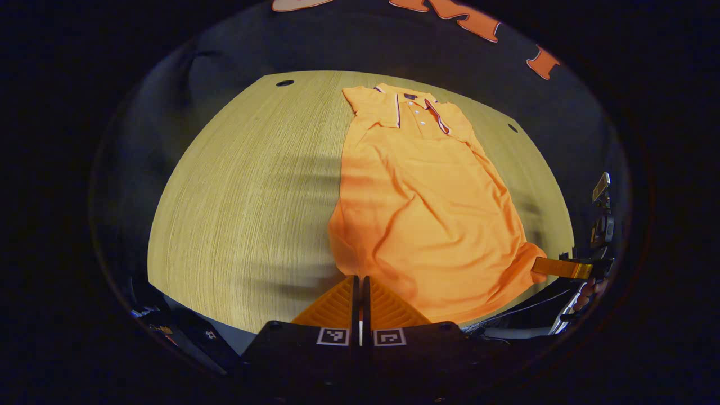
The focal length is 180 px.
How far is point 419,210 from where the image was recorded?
236 mm

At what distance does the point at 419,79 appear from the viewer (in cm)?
48.7

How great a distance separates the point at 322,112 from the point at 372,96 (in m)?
0.149

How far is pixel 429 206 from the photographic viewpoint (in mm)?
240

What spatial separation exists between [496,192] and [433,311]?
0.266 m

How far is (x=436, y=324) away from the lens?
6.7cm

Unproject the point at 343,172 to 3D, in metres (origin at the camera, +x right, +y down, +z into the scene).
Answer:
(-0.024, -0.055, 0.258)

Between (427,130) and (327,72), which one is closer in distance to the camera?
(427,130)

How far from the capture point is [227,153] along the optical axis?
10.18 inches

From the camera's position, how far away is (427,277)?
19.7 centimetres

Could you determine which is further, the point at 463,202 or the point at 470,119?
the point at 470,119

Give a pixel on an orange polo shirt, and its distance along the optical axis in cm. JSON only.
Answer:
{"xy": [421, 198], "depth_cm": 24.5}

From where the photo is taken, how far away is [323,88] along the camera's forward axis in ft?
1.272

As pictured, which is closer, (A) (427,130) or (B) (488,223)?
(B) (488,223)

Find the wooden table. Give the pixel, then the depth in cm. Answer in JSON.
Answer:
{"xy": [253, 198], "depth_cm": 22.9}

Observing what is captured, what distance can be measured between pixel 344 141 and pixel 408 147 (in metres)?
0.112

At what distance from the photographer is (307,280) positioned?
192mm

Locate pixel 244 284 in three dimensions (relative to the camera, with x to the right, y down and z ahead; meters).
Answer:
(-0.147, 0.115, 0.176)

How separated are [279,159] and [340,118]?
156mm
